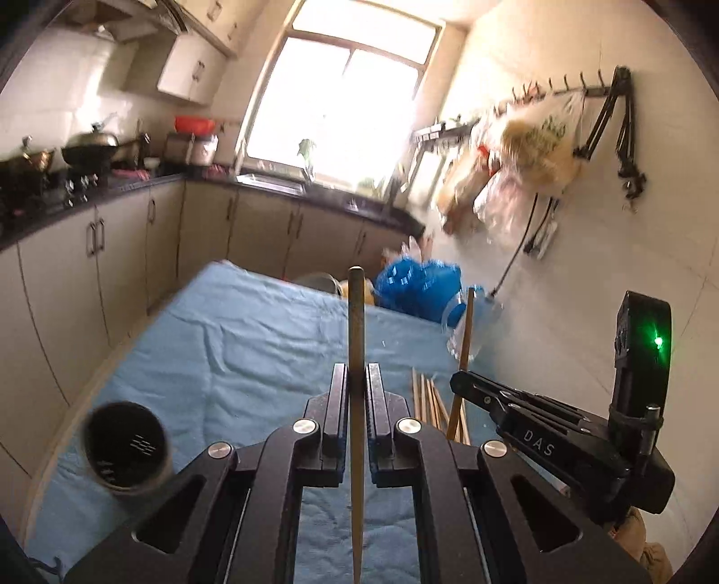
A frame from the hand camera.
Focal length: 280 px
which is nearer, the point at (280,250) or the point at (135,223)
The point at (135,223).

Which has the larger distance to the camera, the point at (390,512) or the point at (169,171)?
The point at (169,171).

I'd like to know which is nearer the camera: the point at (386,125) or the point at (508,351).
The point at (508,351).

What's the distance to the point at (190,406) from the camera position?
Approximately 10.7 in.

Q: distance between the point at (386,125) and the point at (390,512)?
Approximately 85.9 in.

